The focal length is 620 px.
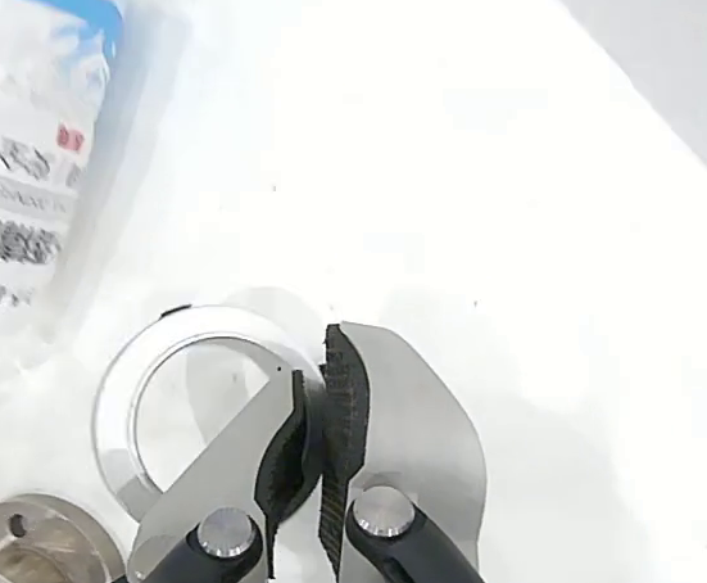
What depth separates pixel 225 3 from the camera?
16.2 centimetres

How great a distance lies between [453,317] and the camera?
149 mm

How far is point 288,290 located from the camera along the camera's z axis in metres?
0.15

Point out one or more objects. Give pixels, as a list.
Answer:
- pale metal ring (182, 420)

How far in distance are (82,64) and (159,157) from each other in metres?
0.04

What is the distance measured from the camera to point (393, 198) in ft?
0.50

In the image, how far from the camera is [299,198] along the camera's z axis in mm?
156

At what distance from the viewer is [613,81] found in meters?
0.15

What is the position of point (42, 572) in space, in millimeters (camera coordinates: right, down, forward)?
(-81, 71, 146)

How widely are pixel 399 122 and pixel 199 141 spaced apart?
5.1 centimetres

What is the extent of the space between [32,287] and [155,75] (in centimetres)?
6.4

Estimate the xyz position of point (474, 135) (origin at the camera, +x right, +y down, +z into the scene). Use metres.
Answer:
(0.027, -0.037, 0.151)

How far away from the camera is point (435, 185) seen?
151mm

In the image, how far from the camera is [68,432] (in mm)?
163
